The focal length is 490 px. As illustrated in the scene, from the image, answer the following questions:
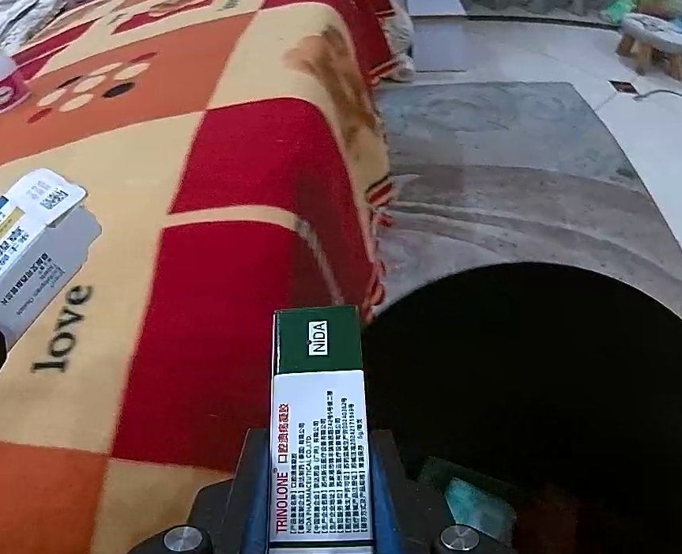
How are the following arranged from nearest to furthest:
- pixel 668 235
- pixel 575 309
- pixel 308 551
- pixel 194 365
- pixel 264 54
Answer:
pixel 308 551 < pixel 194 365 < pixel 575 309 < pixel 264 54 < pixel 668 235

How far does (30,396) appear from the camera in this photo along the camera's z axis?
19.4 cm

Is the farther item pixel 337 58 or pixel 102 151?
pixel 337 58

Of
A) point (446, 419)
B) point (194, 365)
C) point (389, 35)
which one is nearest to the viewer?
point (194, 365)

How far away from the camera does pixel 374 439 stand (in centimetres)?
10.7

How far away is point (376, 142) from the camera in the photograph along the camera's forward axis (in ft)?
1.77

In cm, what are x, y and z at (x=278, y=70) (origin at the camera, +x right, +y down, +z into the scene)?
(-4.9, -17.2, 37.7)

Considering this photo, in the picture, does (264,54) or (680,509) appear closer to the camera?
(680,509)

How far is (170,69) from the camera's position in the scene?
42.7cm

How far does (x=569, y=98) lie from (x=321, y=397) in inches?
54.86

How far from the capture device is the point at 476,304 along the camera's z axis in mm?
229

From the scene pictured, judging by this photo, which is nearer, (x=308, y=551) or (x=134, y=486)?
(x=308, y=551)

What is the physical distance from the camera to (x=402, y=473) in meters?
0.10

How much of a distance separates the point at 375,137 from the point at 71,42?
1.744ft

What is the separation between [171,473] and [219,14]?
0.56m

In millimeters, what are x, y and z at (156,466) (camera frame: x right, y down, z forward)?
(-70, 71, 165)

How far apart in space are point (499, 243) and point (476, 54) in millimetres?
899

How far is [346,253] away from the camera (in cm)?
33.8

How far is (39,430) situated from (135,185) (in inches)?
6.71

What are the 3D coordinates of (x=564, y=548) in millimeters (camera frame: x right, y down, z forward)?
(163, 187, 281)

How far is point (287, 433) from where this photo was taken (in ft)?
0.35

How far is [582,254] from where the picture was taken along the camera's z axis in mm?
829

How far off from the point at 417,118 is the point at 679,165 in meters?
0.69
